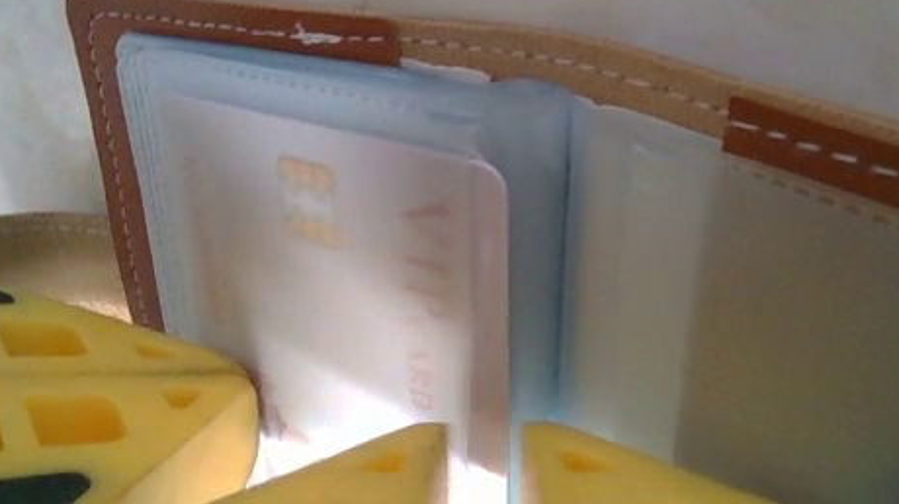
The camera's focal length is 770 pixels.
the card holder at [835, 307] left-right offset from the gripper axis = right: 1.2in
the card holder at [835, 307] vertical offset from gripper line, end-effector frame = up: 1.2in
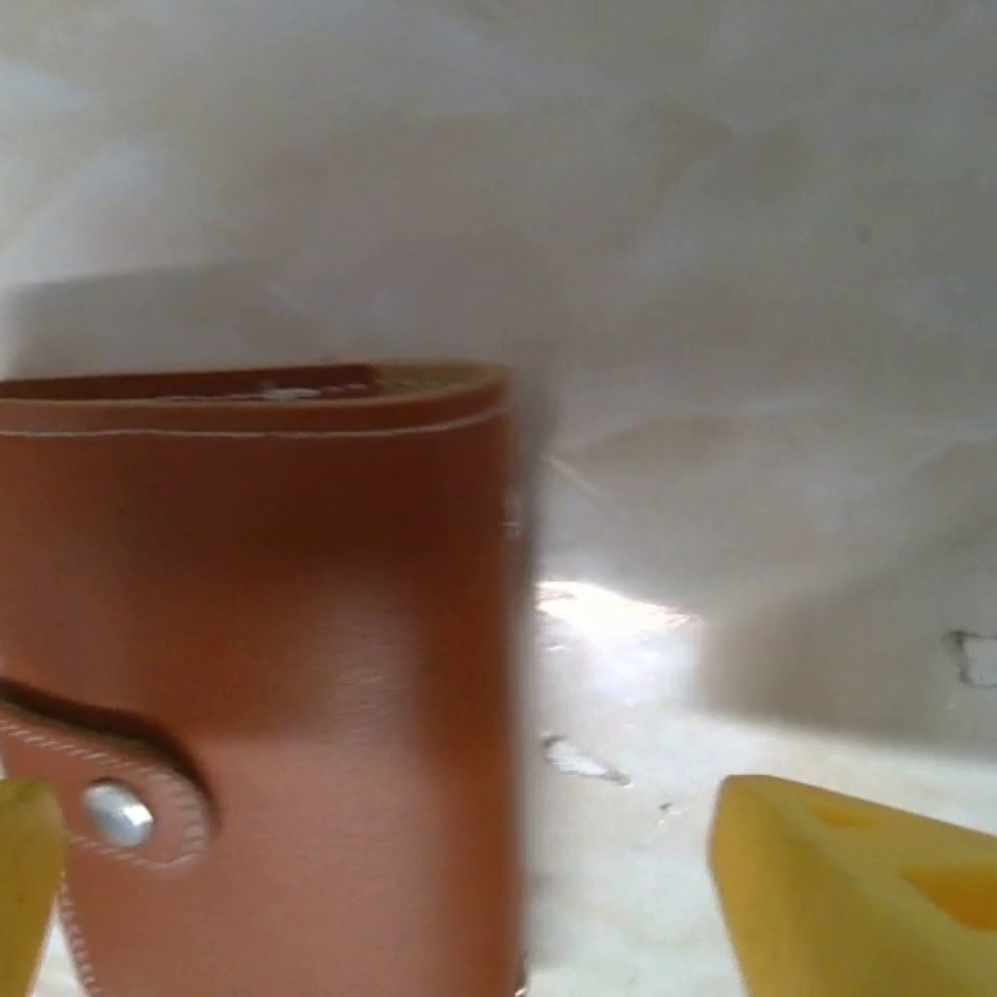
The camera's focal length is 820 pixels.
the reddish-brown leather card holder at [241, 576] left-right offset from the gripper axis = left: 0.7in
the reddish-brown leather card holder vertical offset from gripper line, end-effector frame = up: 1.0in
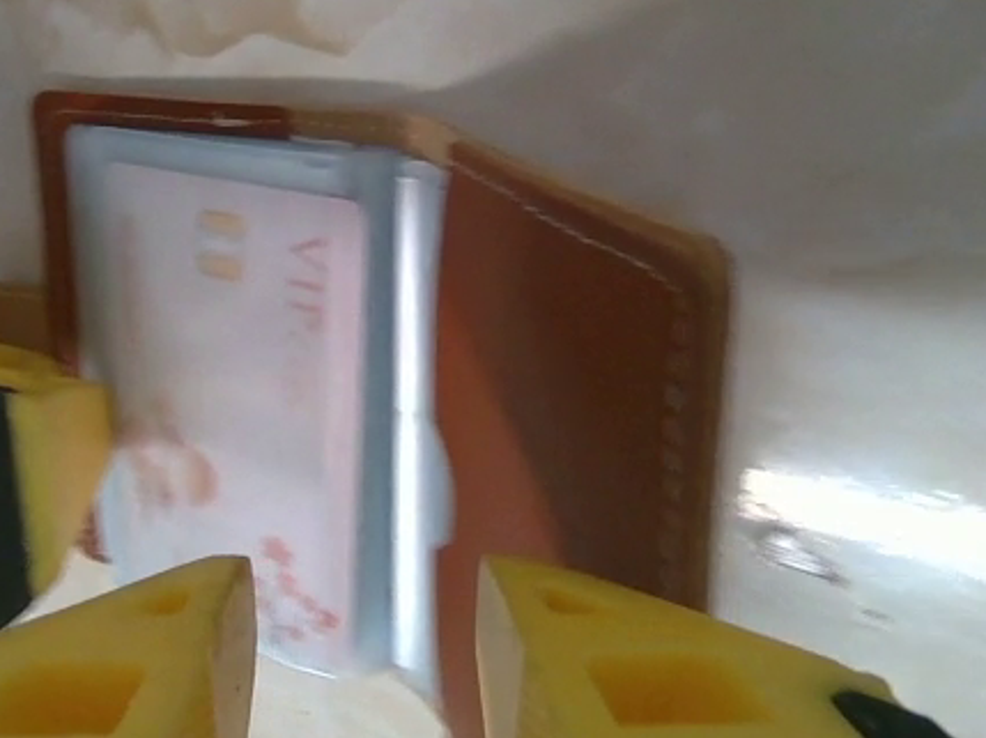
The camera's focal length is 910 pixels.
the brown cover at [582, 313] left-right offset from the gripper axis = right: 1.2in
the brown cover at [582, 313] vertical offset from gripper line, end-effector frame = up: 0.4in
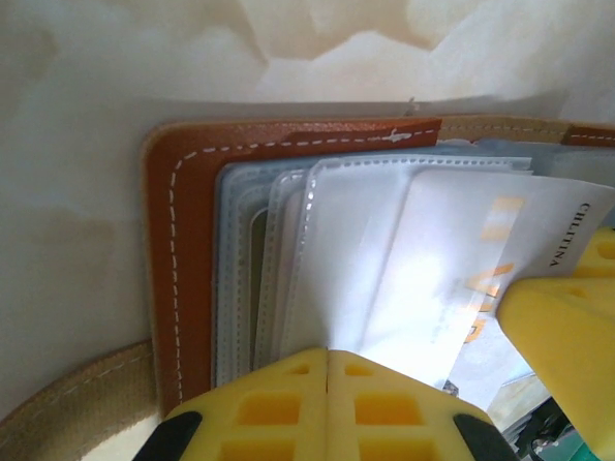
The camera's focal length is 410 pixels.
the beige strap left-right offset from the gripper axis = left: 1.6in
